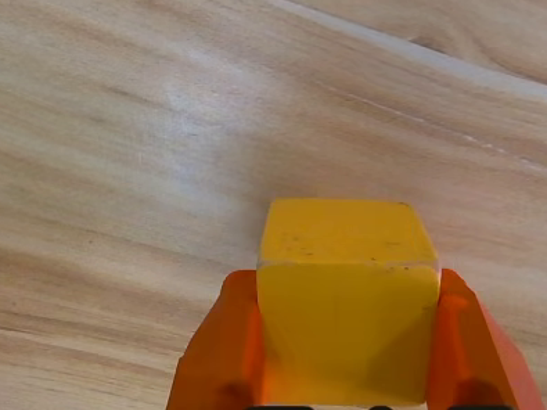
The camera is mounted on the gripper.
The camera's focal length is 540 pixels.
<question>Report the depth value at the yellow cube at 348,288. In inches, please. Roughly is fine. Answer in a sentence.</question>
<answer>The yellow cube at 348,288 sits 5 inches from the camera.</answer>
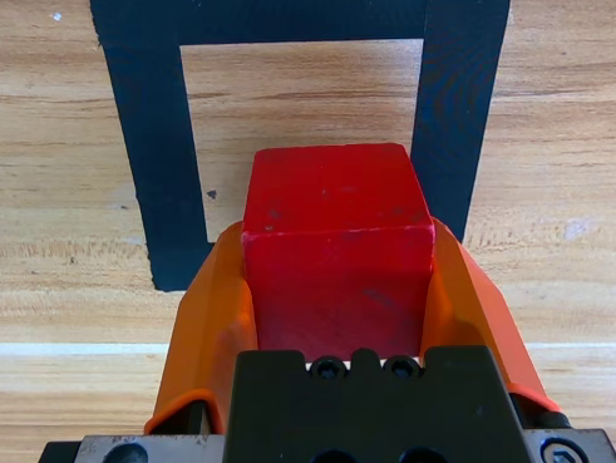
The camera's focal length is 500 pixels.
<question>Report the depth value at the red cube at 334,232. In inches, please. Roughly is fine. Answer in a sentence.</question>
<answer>The red cube at 334,232 sits 4 inches from the camera.</answer>
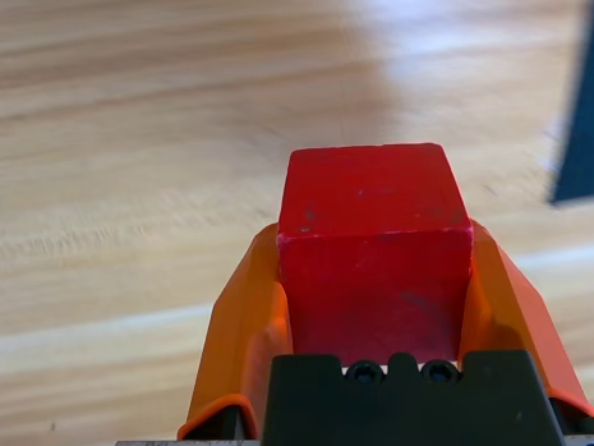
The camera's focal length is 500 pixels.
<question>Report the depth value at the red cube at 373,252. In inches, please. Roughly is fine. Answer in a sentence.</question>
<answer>The red cube at 373,252 sits 4 inches from the camera.</answer>
